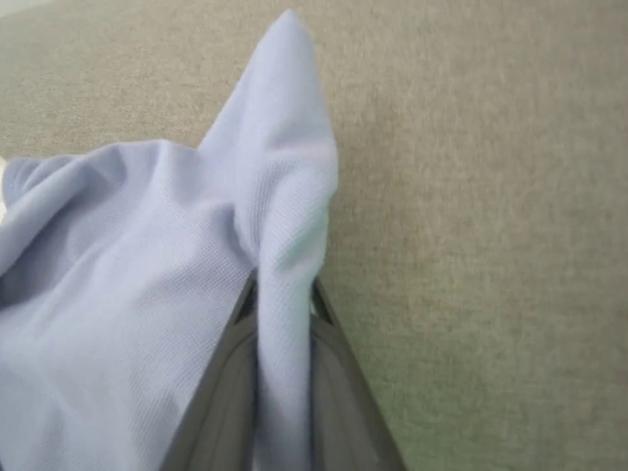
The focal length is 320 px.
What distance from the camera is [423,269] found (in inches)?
5.84

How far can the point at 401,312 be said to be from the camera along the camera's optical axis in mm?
145

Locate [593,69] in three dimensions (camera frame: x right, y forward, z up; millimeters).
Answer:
(147, 175, 88)

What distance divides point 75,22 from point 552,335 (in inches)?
17.60

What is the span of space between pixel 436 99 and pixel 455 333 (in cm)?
12.1

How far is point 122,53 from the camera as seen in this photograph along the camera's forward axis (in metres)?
0.249

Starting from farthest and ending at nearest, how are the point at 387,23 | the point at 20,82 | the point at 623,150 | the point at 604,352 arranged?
the point at 20,82 → the point at 387,23 → the point at 623,150 → the point at 604,352

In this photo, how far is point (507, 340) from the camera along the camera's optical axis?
136 mm

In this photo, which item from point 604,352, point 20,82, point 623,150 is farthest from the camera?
point 20,82

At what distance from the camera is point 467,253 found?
5.82 inches

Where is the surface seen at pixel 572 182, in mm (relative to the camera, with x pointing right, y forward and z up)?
(116, 152, 24)

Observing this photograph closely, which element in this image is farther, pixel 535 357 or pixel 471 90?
pixel 471 90

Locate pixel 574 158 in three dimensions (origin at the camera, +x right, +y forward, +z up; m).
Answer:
(0.120, 0.156, 0.036)

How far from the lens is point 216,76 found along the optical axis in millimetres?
214

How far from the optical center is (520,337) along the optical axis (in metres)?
0.136

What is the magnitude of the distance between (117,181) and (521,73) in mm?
220

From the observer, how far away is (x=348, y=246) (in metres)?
0.156

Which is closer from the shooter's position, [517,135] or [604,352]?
[604,352]

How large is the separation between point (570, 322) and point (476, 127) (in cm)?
9.8

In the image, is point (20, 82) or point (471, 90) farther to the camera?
point (20, 82)

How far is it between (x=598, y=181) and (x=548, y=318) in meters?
0.068

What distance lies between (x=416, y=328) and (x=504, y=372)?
0.118ft

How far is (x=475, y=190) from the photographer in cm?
15.7
